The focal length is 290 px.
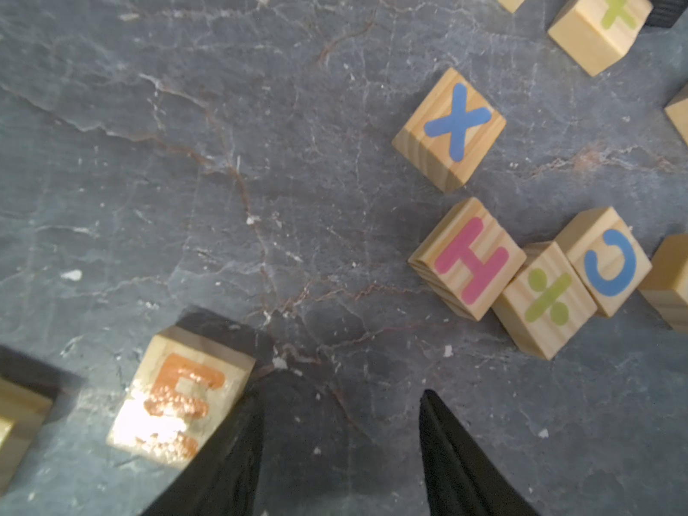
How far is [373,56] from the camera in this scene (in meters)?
0.12

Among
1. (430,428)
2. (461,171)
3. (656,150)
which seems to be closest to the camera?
(430,428)

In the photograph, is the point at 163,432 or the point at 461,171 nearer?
the point at 163,432

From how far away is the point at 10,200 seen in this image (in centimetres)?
9.0

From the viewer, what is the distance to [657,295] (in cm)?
12.9

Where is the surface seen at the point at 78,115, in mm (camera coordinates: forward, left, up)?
(95, 89, 45)

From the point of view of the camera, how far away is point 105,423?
0.09 metres

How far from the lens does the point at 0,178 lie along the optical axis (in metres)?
0.09

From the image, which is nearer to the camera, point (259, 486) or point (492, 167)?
point (259, 486)

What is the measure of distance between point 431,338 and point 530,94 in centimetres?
11.0

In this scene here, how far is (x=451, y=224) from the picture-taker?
4.06 inches

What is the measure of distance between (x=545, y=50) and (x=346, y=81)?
97 millimetres

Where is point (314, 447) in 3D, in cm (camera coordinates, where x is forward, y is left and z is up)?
(10.4, 1.0, -6.3)

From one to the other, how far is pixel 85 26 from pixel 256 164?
0.234 feet

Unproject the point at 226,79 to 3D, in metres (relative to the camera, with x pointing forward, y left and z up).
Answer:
(0.104, 0.043, 0.061)

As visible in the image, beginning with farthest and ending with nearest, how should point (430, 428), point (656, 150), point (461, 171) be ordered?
point (656, 150)
point (461, 171)
point (430, 428)

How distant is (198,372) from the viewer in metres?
0.09

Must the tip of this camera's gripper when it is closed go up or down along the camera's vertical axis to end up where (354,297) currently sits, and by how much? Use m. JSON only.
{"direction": "up", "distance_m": 0.034}

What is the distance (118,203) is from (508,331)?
152 millimetres

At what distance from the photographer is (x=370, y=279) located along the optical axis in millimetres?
111

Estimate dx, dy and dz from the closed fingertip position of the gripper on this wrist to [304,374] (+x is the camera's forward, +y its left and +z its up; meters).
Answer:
(0.008, 0.014, 0.009)

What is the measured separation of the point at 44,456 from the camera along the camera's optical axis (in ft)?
0.29

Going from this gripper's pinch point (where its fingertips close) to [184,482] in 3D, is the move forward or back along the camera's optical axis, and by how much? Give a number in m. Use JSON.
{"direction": "back", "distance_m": 0.038}

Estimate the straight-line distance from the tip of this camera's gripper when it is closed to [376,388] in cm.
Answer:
1.8

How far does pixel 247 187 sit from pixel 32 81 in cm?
7.6

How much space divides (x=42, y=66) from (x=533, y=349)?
7.74 inches

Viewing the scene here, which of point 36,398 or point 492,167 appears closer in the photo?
point 36,398
